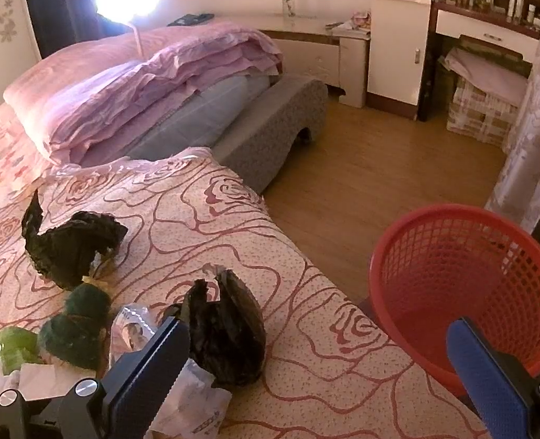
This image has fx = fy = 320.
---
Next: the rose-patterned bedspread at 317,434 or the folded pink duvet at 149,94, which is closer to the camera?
The rose-patterned bedspread.
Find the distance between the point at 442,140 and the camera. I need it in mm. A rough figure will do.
1355 millimetres.
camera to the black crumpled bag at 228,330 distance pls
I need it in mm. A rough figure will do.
169 millimetres.
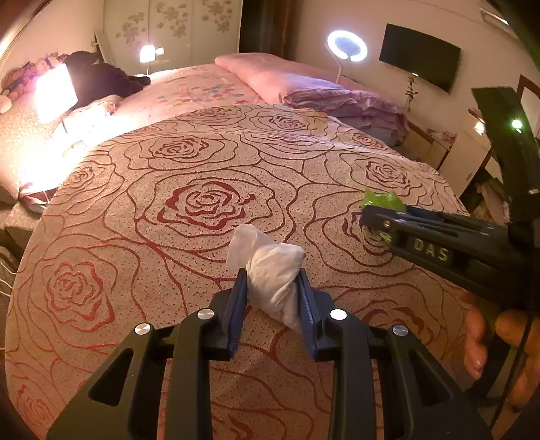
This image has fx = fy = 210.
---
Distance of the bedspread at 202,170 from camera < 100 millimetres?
No.
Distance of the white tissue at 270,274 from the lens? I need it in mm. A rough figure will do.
108 millimetres.
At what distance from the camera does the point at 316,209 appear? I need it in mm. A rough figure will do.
180 millimetres.
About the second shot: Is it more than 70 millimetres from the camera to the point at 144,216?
Yes.
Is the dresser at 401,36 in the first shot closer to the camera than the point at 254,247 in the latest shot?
No.
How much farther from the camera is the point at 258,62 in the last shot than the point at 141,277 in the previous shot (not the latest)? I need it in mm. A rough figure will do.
802 millimetres.
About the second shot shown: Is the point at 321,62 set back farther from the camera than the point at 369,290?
Yes.
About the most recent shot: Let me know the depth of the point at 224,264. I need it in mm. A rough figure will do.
136 millimetres.
